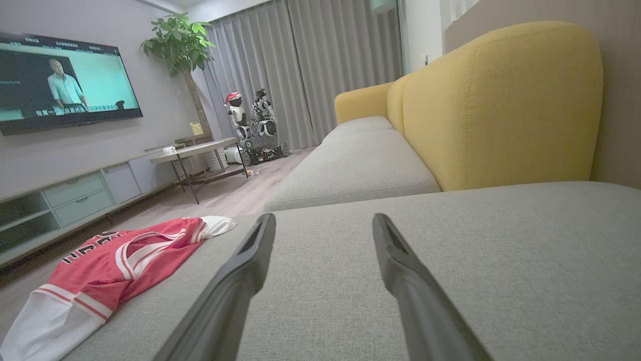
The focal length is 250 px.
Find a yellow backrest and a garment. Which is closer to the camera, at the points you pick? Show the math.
Yellow backrest: pixel (502, 102), depth ≈ 52.8 cm
Garment: pixel (65, 88), depth ≈ 196.0 cm
Depths: 52.8 < 196.0
Closer: yellow backrest
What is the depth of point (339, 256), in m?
0.351
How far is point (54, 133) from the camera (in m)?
1.916
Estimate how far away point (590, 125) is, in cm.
51.0
